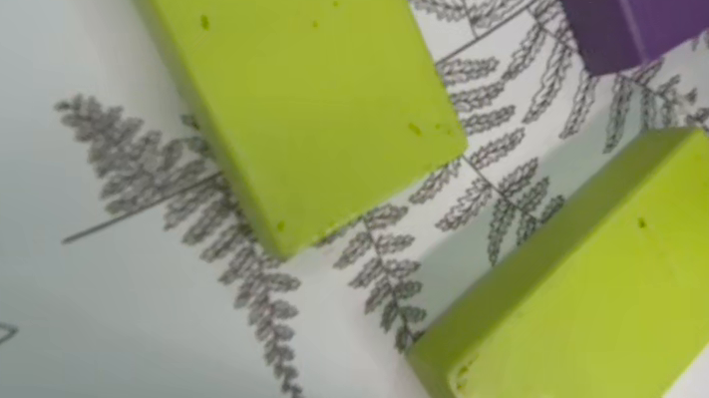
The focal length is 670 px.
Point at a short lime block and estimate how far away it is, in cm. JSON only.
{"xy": [570, 336], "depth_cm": 10.2}
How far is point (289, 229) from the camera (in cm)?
8.3
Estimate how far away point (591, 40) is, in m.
0.115
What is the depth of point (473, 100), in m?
0.111
